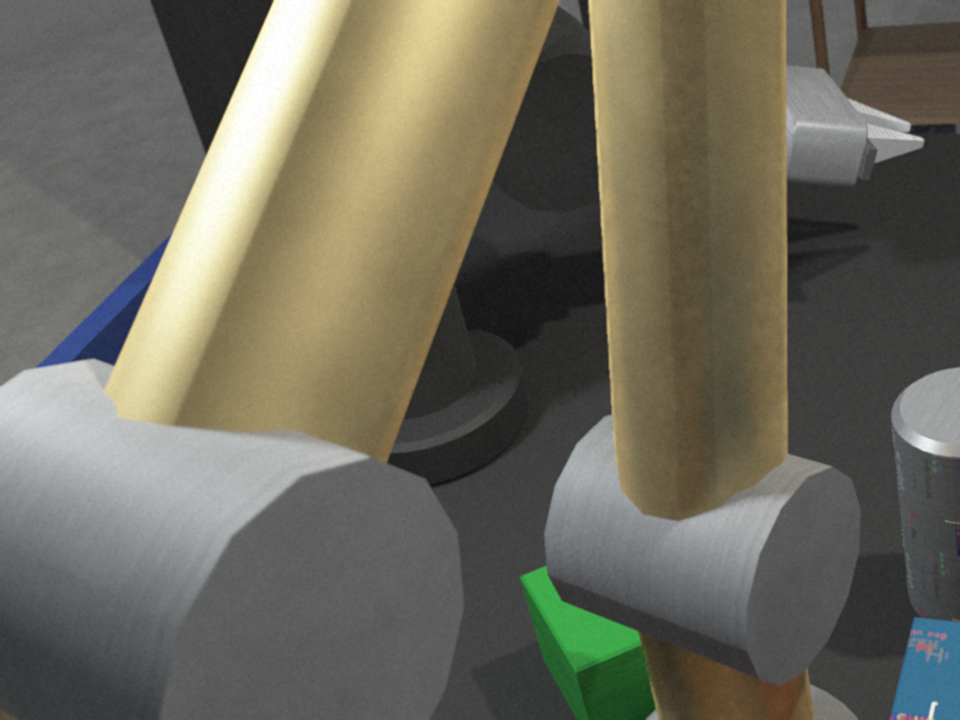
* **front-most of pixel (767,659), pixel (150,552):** pixel (150,552)
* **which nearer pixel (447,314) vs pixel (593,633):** pixel (593,633)
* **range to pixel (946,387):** 73.6 centimeters
